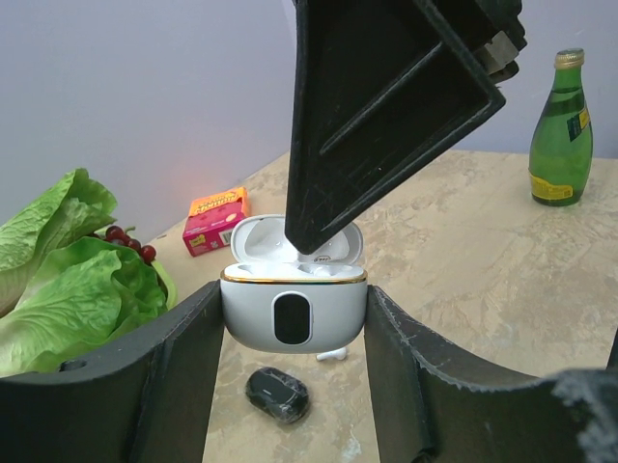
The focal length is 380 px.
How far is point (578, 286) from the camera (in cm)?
38.0
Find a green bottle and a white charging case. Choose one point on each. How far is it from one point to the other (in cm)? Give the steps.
Green bottle: at (561, 151), depth ~ 45.1 cm
White charging case: at (291, 303), depth ~ 12.7 cm
Gap in the image plane ~ 33.1 cm
Depth gap = 45.1 - 12.7 = 32.4 cm
Distance = sqrt(gap in the image plane**2 + depth gap**2) = sqrt(33.1**2 + 32.4**2) = 46.3 cm
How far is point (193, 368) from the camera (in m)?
0.105
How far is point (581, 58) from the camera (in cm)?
41.0
